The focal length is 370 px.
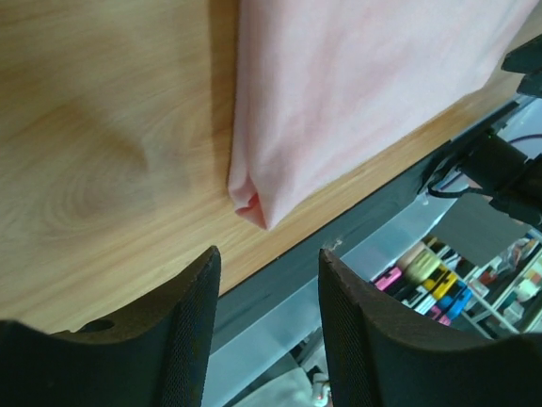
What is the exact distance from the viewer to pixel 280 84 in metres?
0.117

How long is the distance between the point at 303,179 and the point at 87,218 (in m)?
0.088

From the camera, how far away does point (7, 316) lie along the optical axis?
0.140 m

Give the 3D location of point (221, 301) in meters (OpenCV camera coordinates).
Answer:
(-0.039, 0.077, 0.288)

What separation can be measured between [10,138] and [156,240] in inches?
3.41

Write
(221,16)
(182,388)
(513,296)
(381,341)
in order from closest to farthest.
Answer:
(381,341)
(182,388)
(221,16)
(513,296)

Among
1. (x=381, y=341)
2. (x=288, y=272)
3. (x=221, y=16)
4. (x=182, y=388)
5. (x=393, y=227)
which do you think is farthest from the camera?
(x=393, y=227)

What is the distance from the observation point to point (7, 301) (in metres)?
0.135

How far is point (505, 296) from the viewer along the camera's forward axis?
12.170ft

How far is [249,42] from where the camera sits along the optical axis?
4.31 inches

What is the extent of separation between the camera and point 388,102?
7.09 inches

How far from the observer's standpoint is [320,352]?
1035 millimetres

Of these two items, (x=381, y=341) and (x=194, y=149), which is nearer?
(x=381, y=341)

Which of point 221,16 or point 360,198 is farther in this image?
point 360,198

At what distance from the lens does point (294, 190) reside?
163 millimetres

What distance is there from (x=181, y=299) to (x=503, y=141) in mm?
497

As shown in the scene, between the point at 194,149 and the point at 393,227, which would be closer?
the point at 194,149

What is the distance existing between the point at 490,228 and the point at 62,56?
8.669 feet

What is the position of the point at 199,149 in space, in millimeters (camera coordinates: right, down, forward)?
(-29, -21, 146)

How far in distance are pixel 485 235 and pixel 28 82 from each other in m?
2.697

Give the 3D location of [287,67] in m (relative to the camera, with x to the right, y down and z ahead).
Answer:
(0.005, -0.042, 0.114)

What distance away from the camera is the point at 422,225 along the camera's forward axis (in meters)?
0.782

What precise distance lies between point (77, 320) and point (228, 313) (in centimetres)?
15.6
